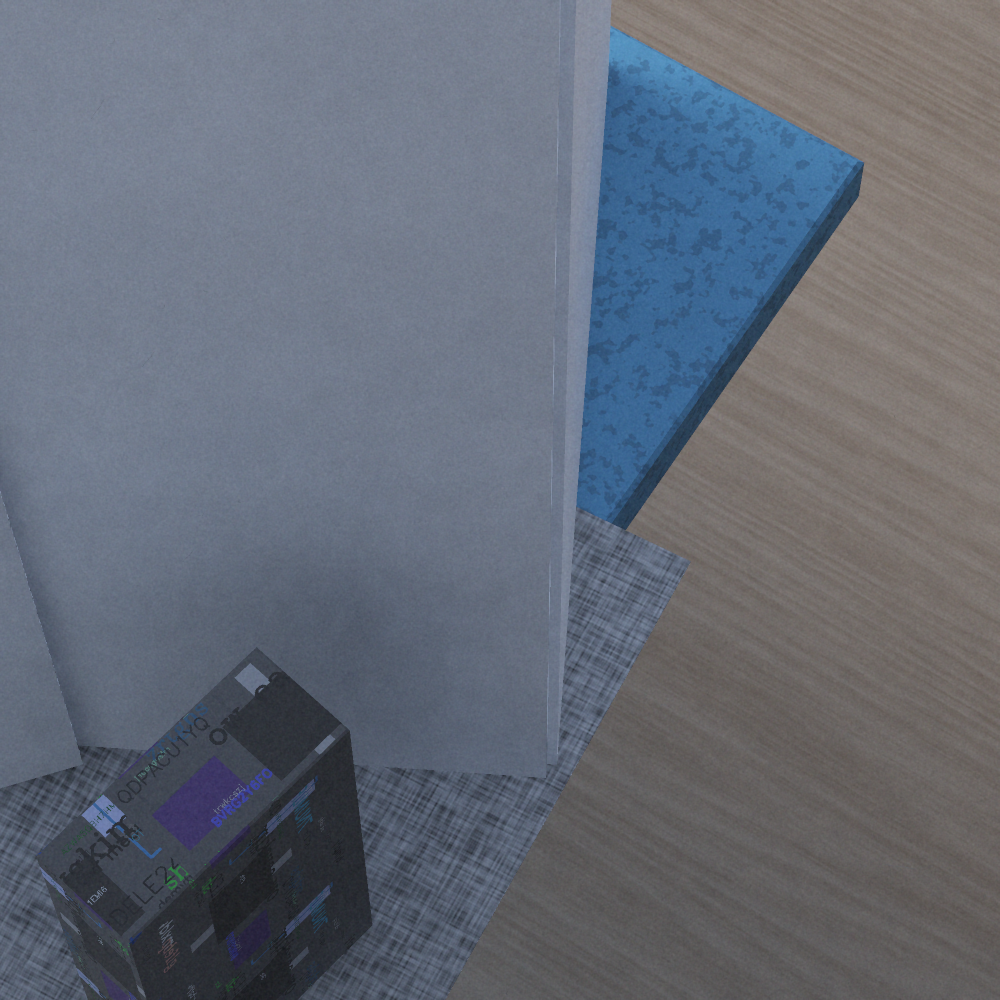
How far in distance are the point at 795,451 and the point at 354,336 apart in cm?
105.1

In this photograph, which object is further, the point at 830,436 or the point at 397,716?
the point at 830,436

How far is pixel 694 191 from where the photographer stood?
1.351 metres

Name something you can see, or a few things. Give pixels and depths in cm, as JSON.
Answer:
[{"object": "box", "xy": [219, 853], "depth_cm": 104.5}]

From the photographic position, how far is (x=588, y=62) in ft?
3.267

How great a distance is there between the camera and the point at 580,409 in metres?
1.248

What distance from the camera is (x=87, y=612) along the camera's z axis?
3.762ft

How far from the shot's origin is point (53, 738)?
1.221 m

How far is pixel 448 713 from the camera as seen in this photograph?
120.1 cm

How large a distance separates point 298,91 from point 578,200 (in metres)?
0.152

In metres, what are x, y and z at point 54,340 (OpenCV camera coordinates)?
(-0.122, -0.044, 0.977)

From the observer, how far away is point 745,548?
196.7 cm

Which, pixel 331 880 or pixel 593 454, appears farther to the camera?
pixel 593 454

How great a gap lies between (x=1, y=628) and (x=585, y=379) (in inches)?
10.91

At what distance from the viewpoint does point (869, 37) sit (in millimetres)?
2110

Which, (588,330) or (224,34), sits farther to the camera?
(588,330)

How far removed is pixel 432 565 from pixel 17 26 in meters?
0.304

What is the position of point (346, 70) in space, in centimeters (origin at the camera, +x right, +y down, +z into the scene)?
(-3.6, -10.2, 84.1)
